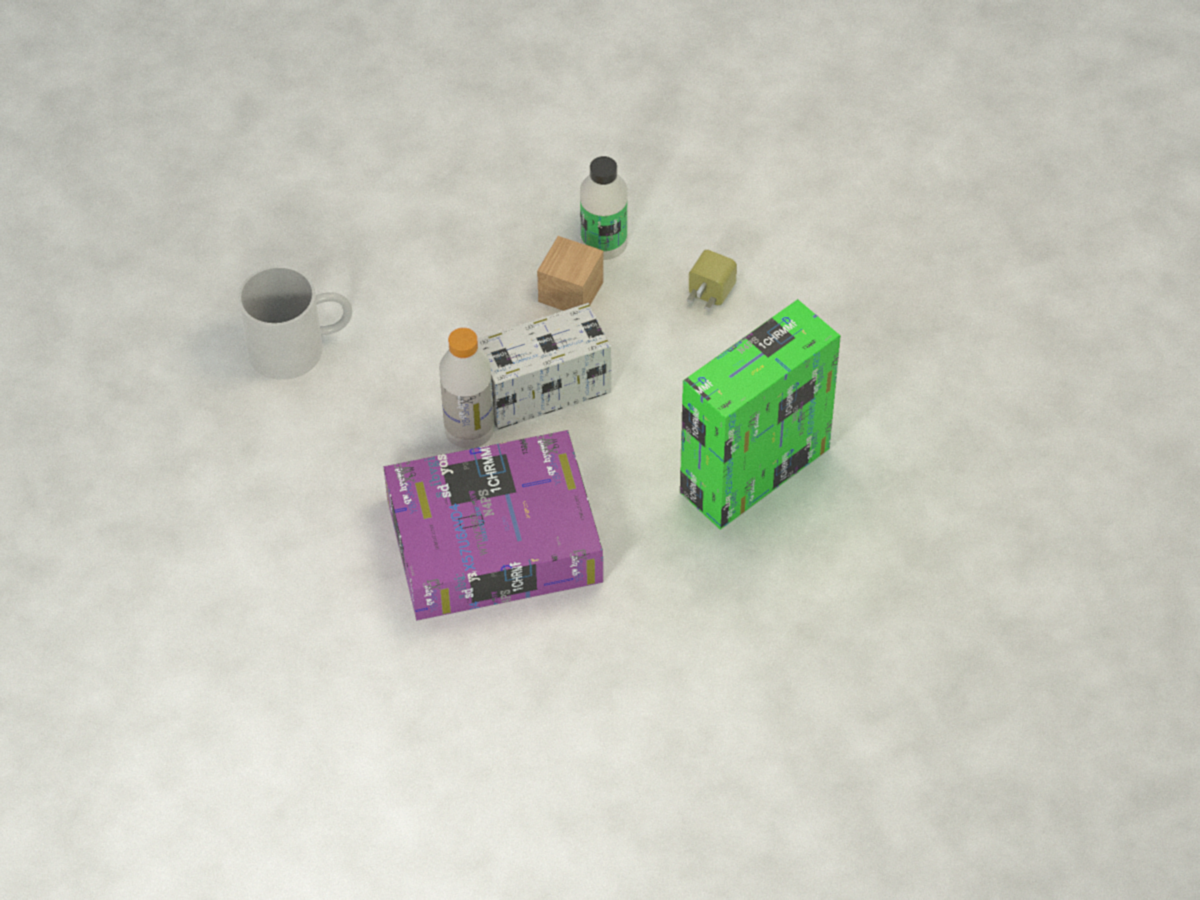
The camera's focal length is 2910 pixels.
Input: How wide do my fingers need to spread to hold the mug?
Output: 0.11m
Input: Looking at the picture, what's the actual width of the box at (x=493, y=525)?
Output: 0.20m
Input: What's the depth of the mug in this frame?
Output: 3.16m
